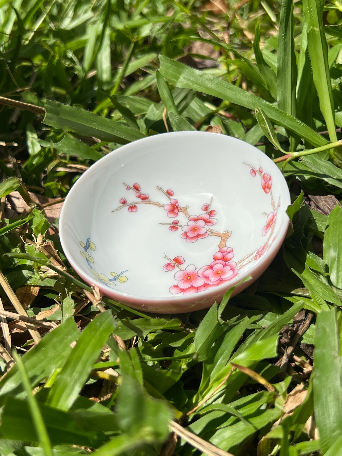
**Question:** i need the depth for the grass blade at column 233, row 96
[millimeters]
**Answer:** 209 mm

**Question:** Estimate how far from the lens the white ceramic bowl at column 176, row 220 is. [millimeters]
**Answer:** 213 mm

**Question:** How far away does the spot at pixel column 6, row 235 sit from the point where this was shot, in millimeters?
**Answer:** 201 mm

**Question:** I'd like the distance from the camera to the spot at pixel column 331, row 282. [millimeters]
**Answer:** 175 mm

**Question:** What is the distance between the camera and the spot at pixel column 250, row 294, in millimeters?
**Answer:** 179 mm

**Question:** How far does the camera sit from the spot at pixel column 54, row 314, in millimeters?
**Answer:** 184 mm

